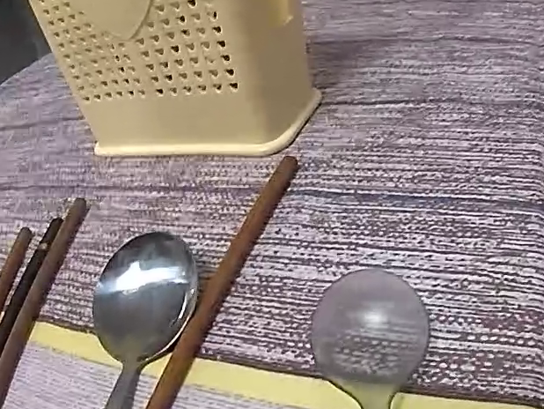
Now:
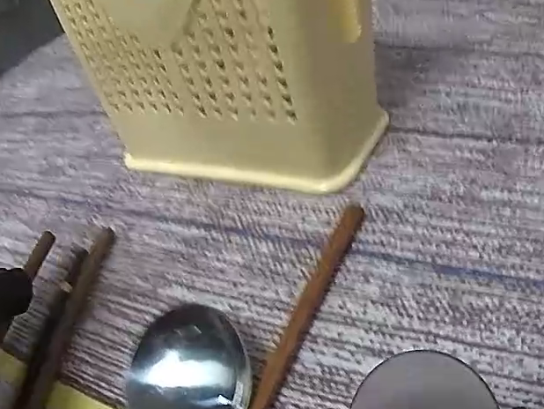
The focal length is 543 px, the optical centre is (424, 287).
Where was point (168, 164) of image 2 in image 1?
[132, 147]
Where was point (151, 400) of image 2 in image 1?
[114, 308]
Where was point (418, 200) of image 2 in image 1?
[344, 151]
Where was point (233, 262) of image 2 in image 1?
[187, 211]
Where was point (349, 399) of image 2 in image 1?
[282, 296]
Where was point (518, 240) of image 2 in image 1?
[429, 171]
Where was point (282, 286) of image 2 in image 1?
[227, 223]
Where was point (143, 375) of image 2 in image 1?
[106, 289]
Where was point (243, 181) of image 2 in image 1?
[197, 152]
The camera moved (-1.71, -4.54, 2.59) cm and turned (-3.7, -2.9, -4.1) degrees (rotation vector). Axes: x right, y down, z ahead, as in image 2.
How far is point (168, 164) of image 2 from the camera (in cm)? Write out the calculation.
In image 1: (132, 147)
Lens distortion: too large to triangulate
Estimated depth ≈ 23.9 cm
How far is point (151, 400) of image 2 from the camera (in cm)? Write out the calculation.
In image 1: (114, 308)
Lens distortion: too large to triangulate
Estimated depth ≈ 14.7 cm
